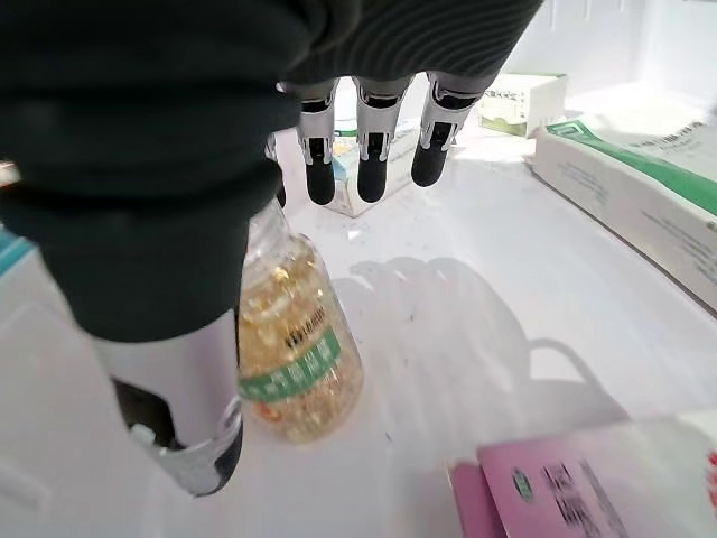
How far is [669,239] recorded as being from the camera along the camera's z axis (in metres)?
0.162

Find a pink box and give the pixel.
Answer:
[583,483]
